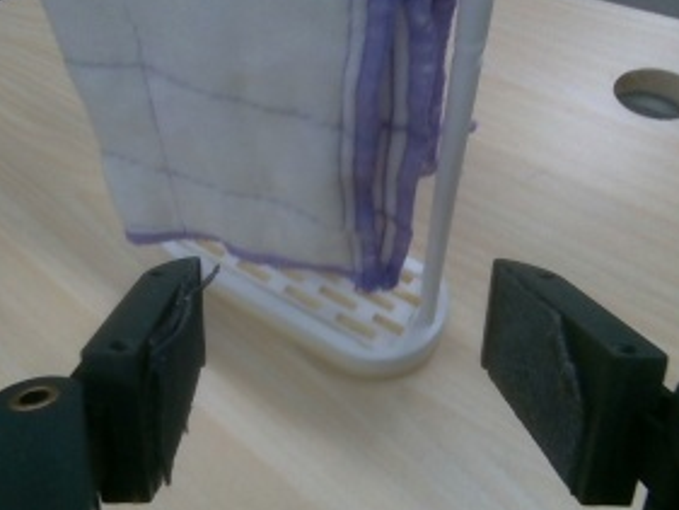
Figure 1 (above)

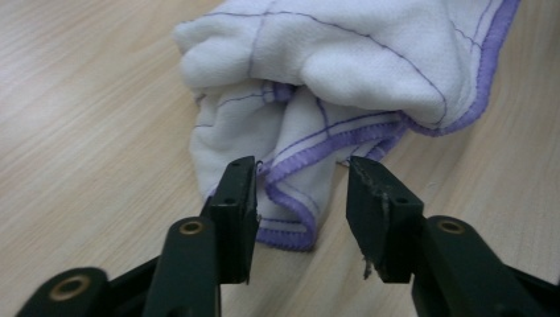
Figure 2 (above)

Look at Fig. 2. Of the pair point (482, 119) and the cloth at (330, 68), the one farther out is point (482, 119).
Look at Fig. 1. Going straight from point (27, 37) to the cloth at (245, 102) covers 15.5 inches.
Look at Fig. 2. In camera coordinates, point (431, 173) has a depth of 5.3 inches.
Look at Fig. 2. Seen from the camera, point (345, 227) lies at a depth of 4.7 inches.
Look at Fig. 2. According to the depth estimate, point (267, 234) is 4.6 inches from the camera.
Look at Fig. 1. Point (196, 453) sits 9.4 inches from the camera.
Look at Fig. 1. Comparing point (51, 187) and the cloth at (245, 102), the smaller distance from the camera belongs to the cloth at (245, 102).
